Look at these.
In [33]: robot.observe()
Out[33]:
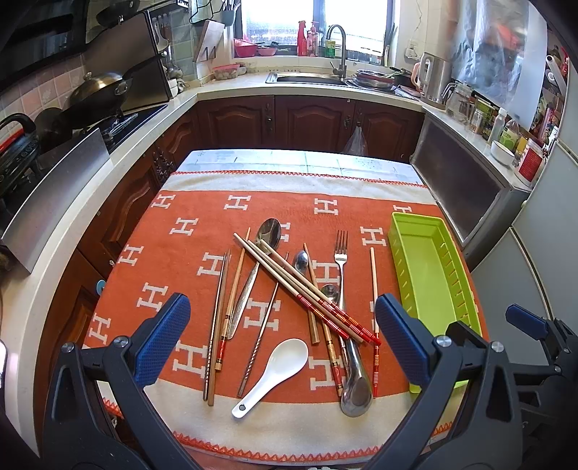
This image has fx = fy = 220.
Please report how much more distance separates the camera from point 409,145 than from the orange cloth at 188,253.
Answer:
The additional distance from the camera to point 409,145, beyond the orange cloth at 188,253, is 66.2 cm.
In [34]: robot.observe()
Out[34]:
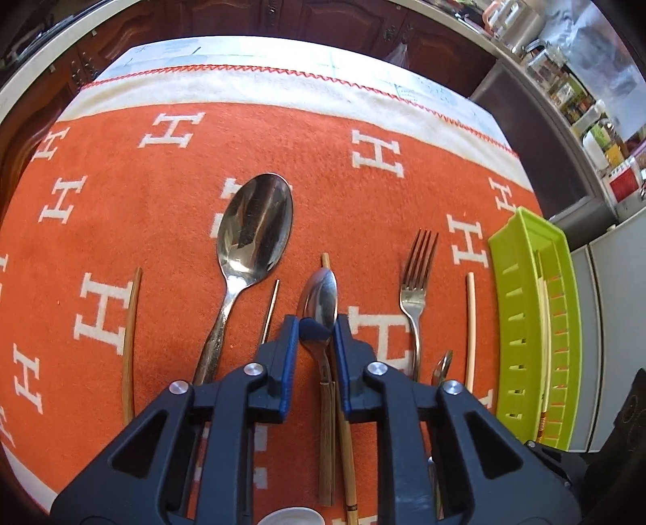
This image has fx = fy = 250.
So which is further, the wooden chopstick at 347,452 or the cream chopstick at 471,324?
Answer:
Of the wooden chopstick at 347,452 and the cream chopstick at 471,324, the camera is farther from the cream chopstick.
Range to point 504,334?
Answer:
The camera's distance to point 504,334 comes out to 15.5 cm.
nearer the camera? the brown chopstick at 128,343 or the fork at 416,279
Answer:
Out of the brown chopstick at 128,343 and the fork at 416,279, closest to the camera is the brown chopstick.
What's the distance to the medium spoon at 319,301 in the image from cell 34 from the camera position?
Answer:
Seen from the camera, the medium spoon at 319,301 in the image from cell 34 lies at a depth of 12.2 cm.
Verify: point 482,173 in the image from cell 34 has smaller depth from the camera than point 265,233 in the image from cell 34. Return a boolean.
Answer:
False
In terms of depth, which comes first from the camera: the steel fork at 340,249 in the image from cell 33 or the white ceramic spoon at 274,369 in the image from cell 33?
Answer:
Comparing how far the steel fork at 340,249 in the image from cell 33 and the white ceramic spoon at 274,369 in the image from cell 33 are from the camera, the nearer is the white ceramic spoon.
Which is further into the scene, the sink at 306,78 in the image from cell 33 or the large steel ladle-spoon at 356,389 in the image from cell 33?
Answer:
Depth comparison of the sink at 306,78 in the image from cell 33 and the large steel ladle-spoon at 356,389 in the image from cell 33: the farther is the sink.
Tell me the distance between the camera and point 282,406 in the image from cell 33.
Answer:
Relative to the camera, point 282,406 in the image from cell 33 sits at a depth of 20.0 cm.
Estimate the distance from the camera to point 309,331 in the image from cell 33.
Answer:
The image puts point 309,331 in the image from cell 33 at a depth of 26.9 cm.
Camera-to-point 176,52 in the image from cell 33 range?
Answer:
The depth at point 176,52 in the image from cell 33 is 77.0 cm.
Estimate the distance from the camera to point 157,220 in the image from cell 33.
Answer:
The range from the camera to point 157,220 in the image from cell 33 is 40.4 cm.
